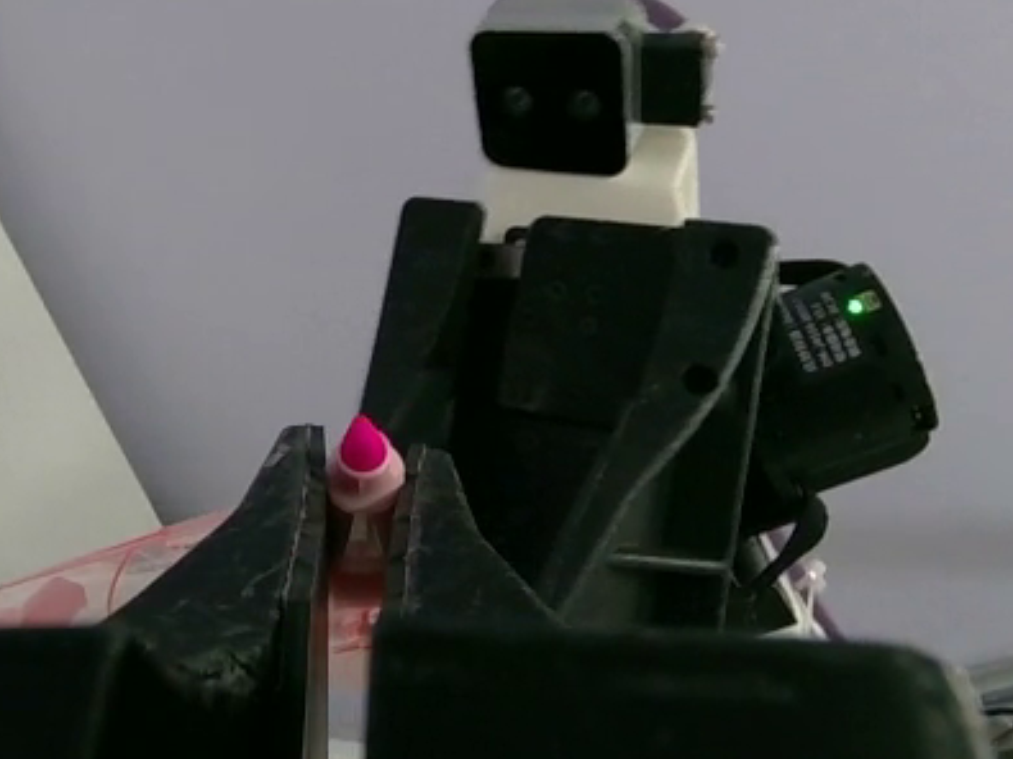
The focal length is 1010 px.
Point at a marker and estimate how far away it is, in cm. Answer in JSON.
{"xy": [365, 470], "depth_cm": 12.6}
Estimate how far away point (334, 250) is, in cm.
78.7
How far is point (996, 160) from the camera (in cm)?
69.0
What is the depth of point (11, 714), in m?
0.033
